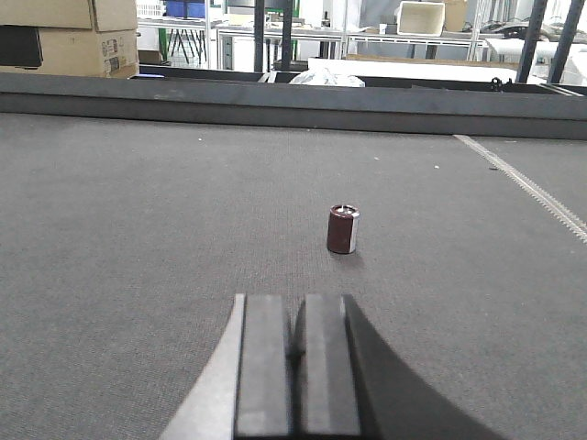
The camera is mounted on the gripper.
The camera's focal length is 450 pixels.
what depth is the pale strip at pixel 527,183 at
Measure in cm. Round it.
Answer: It's 67 cm away.
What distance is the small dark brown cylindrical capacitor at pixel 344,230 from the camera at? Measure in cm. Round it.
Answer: Somewhere near 45 cm.
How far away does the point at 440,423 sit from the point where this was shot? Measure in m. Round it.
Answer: That's 0.07 m.
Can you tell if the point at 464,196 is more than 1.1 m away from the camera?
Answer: Nope.
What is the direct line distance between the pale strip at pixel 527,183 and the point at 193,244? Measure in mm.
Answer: Straight line: 492 mm.
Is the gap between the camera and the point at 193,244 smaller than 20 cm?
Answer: Nope.
